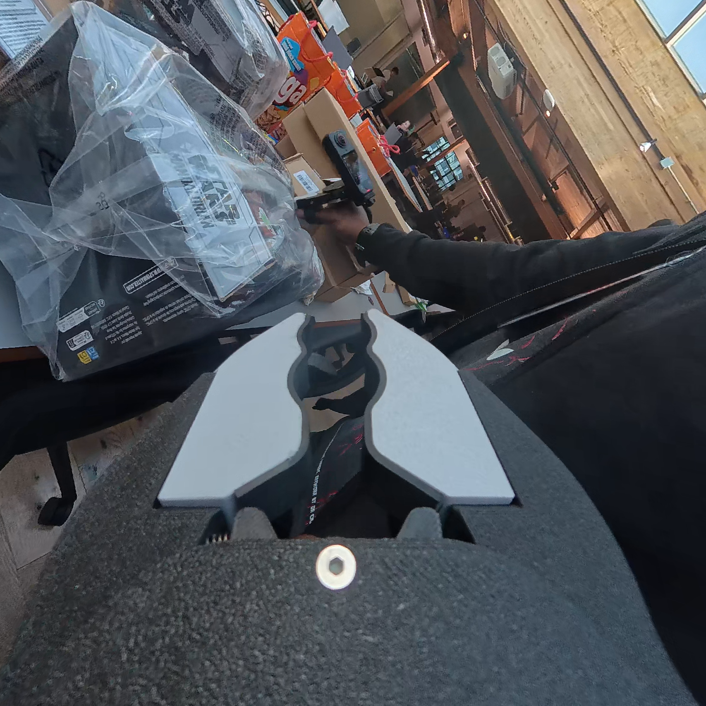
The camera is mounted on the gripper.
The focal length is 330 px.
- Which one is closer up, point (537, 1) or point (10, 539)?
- Point (10, 539)
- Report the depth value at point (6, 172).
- 22.8 cm
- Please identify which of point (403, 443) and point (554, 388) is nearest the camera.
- Point (403, 443)
